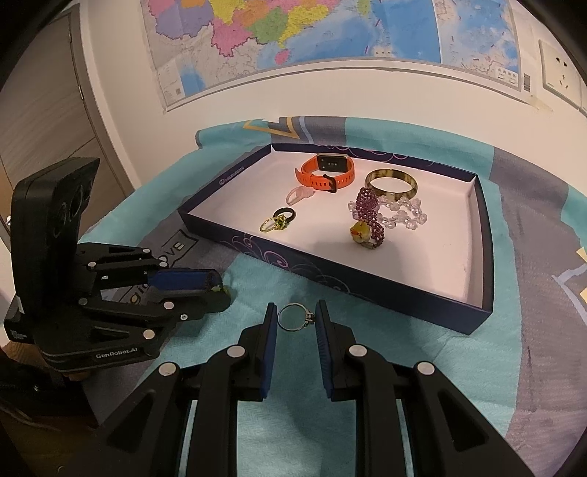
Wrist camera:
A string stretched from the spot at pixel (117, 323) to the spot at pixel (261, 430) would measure 106 mm.
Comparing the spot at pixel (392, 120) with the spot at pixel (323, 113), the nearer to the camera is the spot at pixel (392, 120).
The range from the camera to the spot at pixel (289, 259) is 164 mm.
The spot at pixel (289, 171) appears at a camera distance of 299 mm.
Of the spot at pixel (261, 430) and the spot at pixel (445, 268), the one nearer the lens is the spot at pixel (261, 430).
